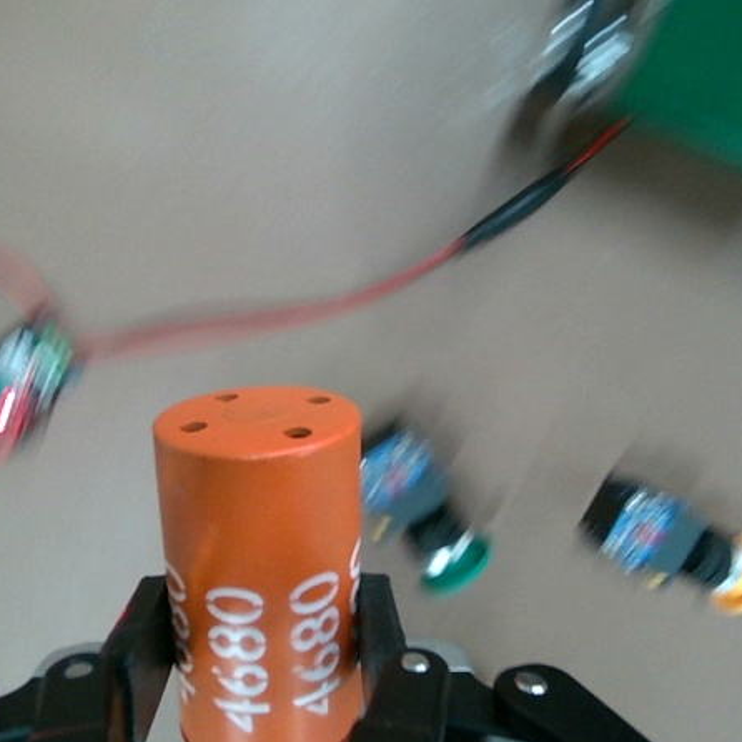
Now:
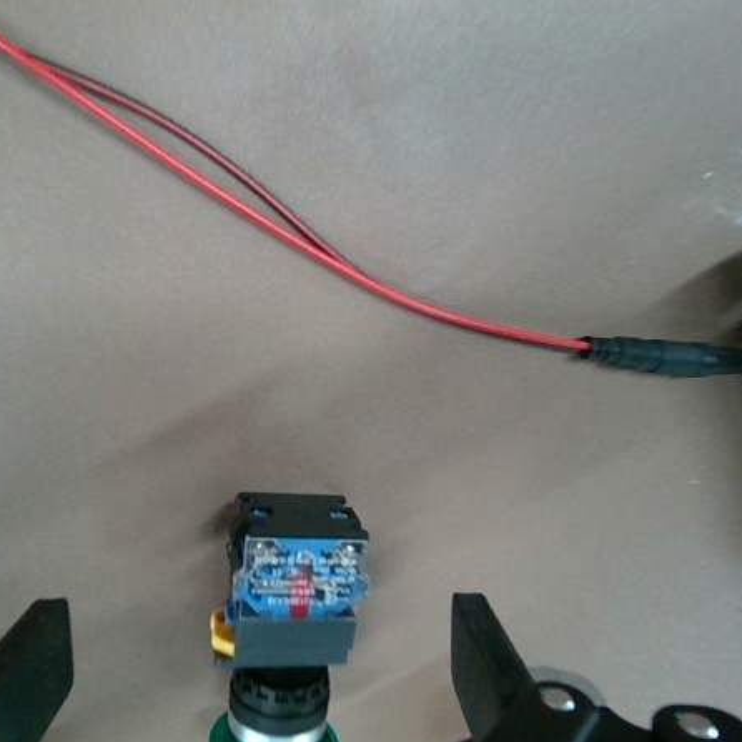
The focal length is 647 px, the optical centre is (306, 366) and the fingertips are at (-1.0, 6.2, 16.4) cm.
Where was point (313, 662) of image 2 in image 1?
[429, 505]
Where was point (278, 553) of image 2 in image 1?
[372, 464]
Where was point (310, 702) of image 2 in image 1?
[448, 524]
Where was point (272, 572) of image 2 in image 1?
[376, 473]
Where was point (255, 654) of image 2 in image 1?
[405, 519]
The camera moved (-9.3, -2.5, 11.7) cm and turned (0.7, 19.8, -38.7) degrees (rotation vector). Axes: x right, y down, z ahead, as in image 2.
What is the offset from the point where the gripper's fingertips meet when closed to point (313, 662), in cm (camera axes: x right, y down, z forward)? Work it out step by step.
In image 1: (429, 505)
Lens distortion: small
Corrected for the turn = (429, 505) rotated by (-0.7, -19.8, 38.7) degrees = (100, 489)
Disparity in x = 100 - 313 = -213 px
Pixels from centre = 100 - 306 = -206 px
Depth = (focal length * move right - pixels from centre * move ahead) / disparity = (647 * (-9.3) - (-206) * 11.7) / (-213) = (-6017.1 - (-2410.2)) / (-213) = -3606.9 / (-213) = 16.9 cm
Right of the camera = (x - centre x) * depth / focal length = (313 - 306) * 16.9 / 647 = 0.2 cm
Down from the camera = (y - centre y) * depth / focal length = (662 - 366) * 16.9 / 647 = 7.7 cm
From the fingertips = (right, down, depth) - fingertips = (0.2, 7.7, 16.9) - (-1.0, 6.2, 16.4) = (1.2, 1.5, 0.5) cm
Is that point where the fingertips would close? maybe
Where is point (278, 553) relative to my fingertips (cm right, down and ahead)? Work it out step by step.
In image 1: (372, 464)
Lens distortion: small
Corrected for the turn = (372, 464) rotated by (-0.7, -19.8, 38.7) degrees = (79, 421)
Disparity in x = 79 - 278 = -199 px
Pixels from centre = 79 - 306 = -227 px
Depth = (focal length * move right - pixels from centre * move ahead) / disparity = (647 * (-9.3) - (-227) * 11.7) / (-199) = (-6017.1 - (-2655.9)) / (-199) = -3361.2 / (-199) = 16.9 cm
Right of the camera = (x - centre x) * depth / focal length = (278 - 306) * 16.9 / 647 = -0.7 cm
Down from the camera = (y - centre y) * depth / focal length = (553 - 366) * 16.9 / 647 = 4.9 cm
From the fingertips = (right, down, depth) - fingertips = (-0.7, 4.9, 16.9) - (-1.0, 6.2, 16.4) = (0.3, -1.3, 0.5) cm
Is that point where the fingertips would close? maybe
